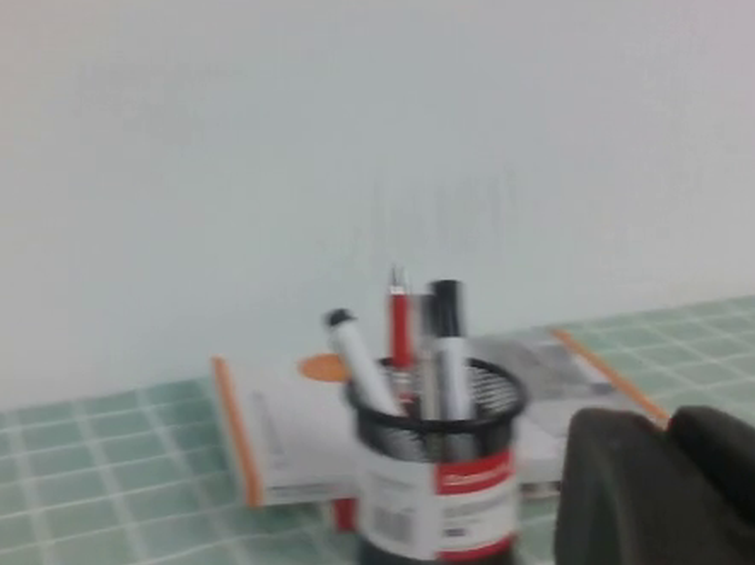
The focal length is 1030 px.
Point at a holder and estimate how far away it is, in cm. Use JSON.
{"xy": [439, 502], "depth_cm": 49.6}
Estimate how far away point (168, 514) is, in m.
0.614
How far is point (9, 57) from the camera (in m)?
0.675
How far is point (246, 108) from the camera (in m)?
0.733
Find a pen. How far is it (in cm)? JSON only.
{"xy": [362, 362], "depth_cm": 52.2}
